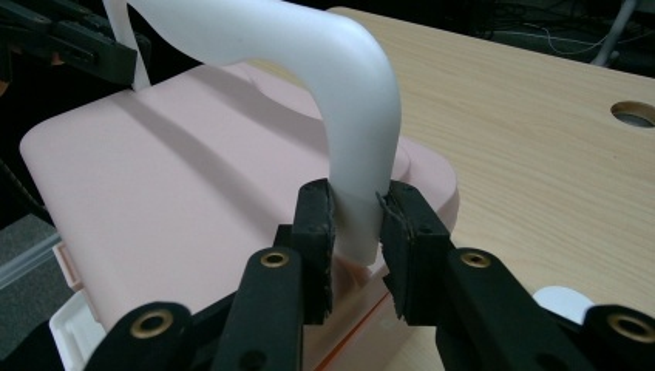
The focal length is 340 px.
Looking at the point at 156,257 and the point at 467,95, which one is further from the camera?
the point at 467,95

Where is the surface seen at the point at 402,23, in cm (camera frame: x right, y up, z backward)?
(13.6, 28.9, -60.1)

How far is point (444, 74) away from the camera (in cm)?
47.4

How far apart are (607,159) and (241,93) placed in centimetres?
36.1

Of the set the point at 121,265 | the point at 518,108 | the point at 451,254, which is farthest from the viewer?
the point at 518,108

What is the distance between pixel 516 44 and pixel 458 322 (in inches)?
80.31

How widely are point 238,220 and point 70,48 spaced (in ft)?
0.51

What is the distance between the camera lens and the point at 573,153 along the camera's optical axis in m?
0.35

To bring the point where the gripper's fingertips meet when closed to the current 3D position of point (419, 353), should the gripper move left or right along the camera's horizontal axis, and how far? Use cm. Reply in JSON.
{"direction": "right", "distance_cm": 5.8}

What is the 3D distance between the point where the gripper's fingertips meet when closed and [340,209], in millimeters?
17

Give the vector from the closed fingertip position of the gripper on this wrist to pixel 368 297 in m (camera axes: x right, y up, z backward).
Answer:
(0.005, -0.032, -0.002)

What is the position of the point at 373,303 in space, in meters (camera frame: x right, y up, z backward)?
(0.017, -0.043, -0.122)

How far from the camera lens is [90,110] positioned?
20.8cm

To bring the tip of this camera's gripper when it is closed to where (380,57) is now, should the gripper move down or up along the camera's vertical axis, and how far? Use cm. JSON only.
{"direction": "up", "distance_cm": 3.6}

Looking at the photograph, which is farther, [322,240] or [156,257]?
[156,257]

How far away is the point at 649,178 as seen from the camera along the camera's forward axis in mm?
316

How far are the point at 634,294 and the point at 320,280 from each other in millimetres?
296

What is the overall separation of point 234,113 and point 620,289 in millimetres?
308

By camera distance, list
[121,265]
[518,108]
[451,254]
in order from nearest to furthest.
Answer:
[451,254] → [121,265] → [518,108]

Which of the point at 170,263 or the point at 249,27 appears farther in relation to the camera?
the point at 170,263

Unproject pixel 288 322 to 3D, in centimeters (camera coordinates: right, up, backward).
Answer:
(-0.6, -2.1, -5.1)

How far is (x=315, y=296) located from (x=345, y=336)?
0.171 ft

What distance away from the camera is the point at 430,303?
76 mm

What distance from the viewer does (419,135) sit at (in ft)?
1.30

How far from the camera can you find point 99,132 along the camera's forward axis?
195 mm

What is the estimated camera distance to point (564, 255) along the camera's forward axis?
10.84 inches

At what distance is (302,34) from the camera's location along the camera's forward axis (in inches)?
3.13
